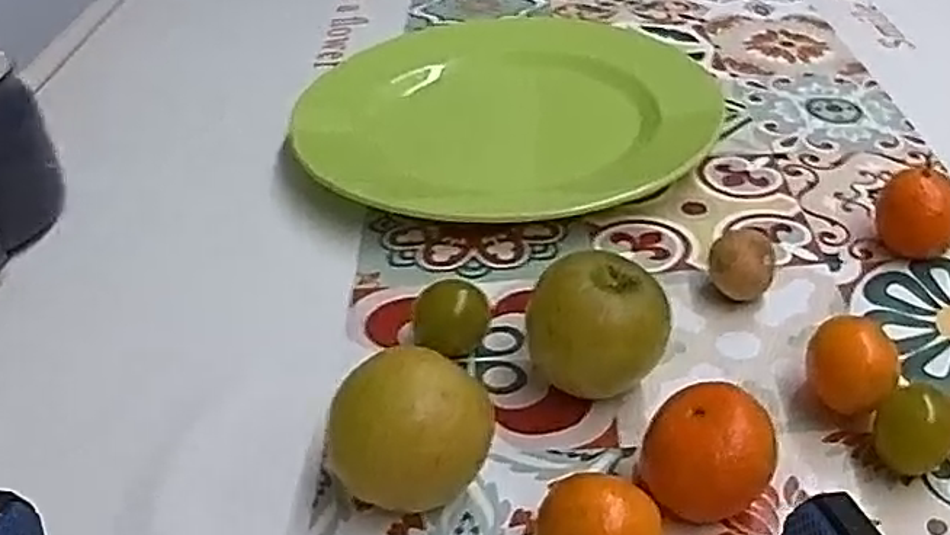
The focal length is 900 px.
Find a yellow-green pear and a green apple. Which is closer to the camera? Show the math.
Yellow-green pear: pixel (410, 429), depth: about 24.7 cm
Green apple: pixel (599, 323), depth: about 27.6 cm
Comparison: 24.7 < 27.6
Closer to the camera: yellow-green pear
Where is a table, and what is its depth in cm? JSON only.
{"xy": [134, 364], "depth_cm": 34.3}
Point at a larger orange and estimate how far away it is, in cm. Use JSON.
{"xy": [708, 451], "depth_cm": 23.9}
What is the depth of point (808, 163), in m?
0.41
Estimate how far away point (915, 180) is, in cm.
32.9
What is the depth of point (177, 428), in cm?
31.2
